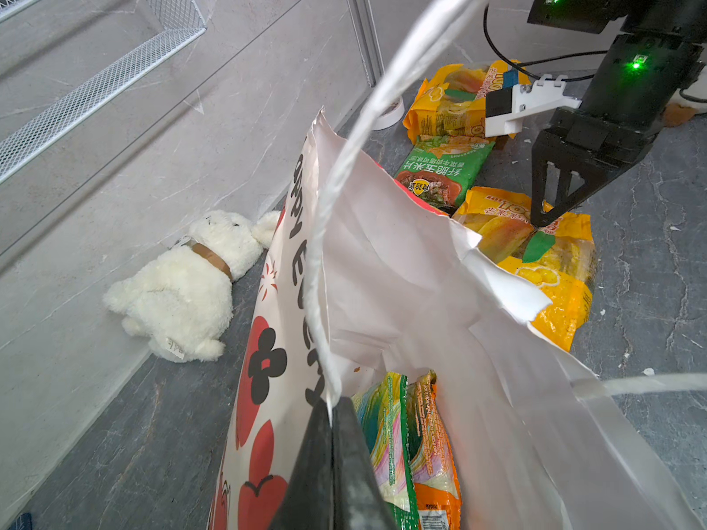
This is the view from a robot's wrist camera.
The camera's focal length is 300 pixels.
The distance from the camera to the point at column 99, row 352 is 0.44 meters.
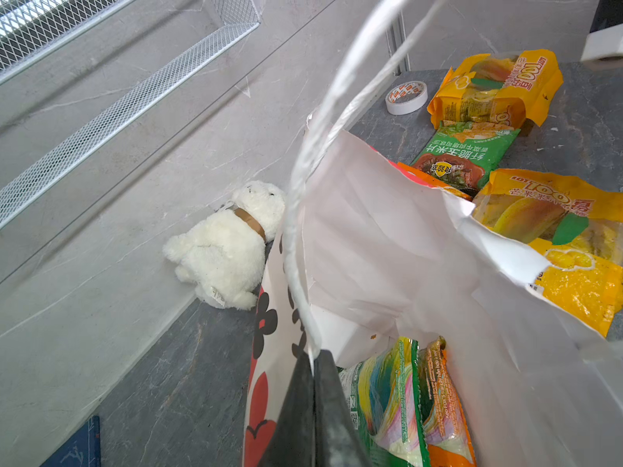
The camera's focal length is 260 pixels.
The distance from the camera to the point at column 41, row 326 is 0.41 meters.
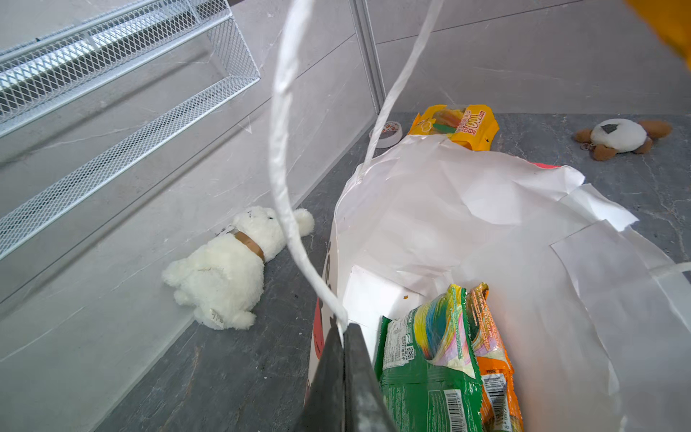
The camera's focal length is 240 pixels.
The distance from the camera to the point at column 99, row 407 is 0.42 meters.
